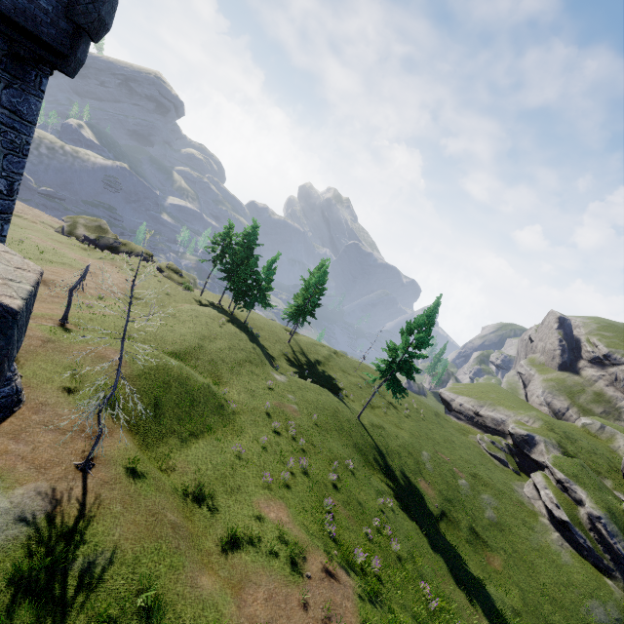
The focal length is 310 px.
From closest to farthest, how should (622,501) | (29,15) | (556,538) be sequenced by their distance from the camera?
(29,15) < (556,538) < (622,501)

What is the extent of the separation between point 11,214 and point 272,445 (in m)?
18.0

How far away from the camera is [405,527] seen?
23.0 metres

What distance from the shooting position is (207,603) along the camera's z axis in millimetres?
10328

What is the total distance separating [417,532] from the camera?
78.1ft

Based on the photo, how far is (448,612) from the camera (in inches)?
712

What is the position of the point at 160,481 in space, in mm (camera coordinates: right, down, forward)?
(-6613, 7379, 13609)

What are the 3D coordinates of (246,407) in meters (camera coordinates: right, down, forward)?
(-5.05, 7.29, 23.92)

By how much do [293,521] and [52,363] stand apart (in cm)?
1467

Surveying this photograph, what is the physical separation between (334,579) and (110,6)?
22.7 meters

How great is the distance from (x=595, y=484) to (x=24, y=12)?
55.8 meters

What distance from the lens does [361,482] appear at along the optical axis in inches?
923

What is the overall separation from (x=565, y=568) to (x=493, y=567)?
8552 mm

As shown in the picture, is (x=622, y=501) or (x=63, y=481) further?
(x=622, y=501)

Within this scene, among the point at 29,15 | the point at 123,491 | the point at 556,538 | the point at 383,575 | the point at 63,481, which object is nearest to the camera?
the point at 29,15

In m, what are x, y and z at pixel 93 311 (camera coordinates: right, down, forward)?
(-17.43, -0.04, 24.84)

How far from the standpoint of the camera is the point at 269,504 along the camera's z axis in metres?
16.0

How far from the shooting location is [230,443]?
19.3 meters

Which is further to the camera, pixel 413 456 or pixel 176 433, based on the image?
pixel 413 456

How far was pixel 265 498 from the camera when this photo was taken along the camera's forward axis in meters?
16.2

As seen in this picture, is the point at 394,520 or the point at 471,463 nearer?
the point at 394,520

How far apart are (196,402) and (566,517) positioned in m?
39.5

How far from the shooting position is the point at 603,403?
56125mm
